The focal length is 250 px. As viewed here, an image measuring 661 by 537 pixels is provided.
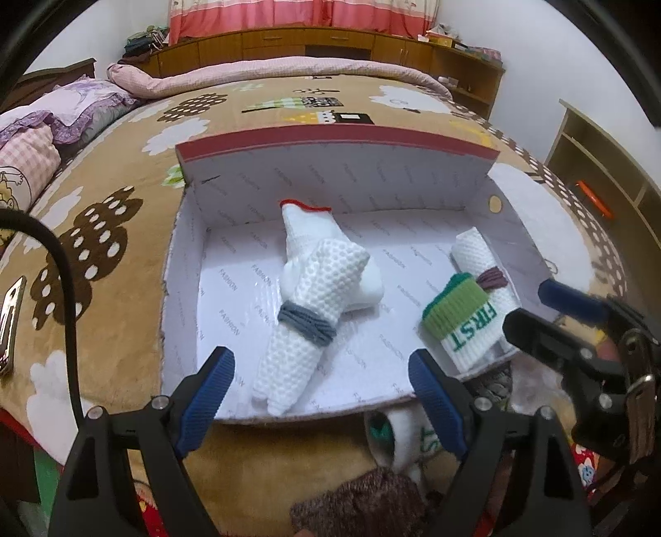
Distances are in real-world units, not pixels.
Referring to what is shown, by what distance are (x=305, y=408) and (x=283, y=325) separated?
0.185ft

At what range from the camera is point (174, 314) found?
0.130 m

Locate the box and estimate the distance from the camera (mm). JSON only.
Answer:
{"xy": [331, 147], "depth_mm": 164}

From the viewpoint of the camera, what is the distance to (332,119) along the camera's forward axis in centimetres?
42.0

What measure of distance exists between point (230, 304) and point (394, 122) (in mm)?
484

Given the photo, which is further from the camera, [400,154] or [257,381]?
[400,154]

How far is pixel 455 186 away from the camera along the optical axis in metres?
0.211

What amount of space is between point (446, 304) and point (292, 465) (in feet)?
0.462

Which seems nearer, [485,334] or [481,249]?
[485,334]

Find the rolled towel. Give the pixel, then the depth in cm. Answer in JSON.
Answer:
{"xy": [304, 322], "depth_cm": 12.7}

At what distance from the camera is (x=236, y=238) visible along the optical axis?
8.01 inches

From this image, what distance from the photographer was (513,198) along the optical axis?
0.285 meters

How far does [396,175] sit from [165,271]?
19.0 centimetres

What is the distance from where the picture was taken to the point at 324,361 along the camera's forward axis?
15.7 cm

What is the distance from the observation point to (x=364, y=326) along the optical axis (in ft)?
0.560

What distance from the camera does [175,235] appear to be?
141 millimetres

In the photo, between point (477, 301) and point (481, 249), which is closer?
point (477, 301)

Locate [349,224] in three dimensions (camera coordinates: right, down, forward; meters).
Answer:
(0.026, -0.051, 0.218)

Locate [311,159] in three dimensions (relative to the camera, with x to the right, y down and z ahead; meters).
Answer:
(-0.006, -0.091, 0.171)
